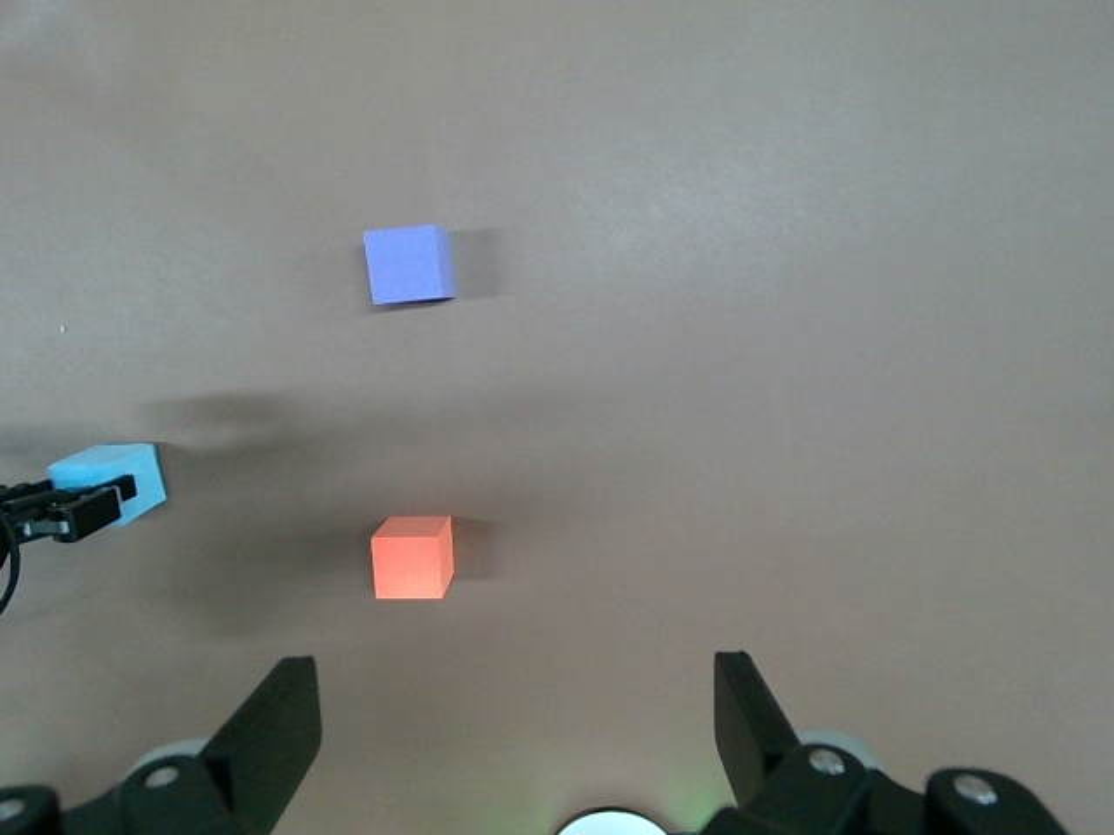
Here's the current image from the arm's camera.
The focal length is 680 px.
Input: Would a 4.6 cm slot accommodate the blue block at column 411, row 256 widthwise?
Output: No.
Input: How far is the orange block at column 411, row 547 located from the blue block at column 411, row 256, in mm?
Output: Just about 256 mm.
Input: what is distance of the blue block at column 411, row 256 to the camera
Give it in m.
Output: It's 0.563 m away.
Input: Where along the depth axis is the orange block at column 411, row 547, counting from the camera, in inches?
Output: Depth: 24.0 in.
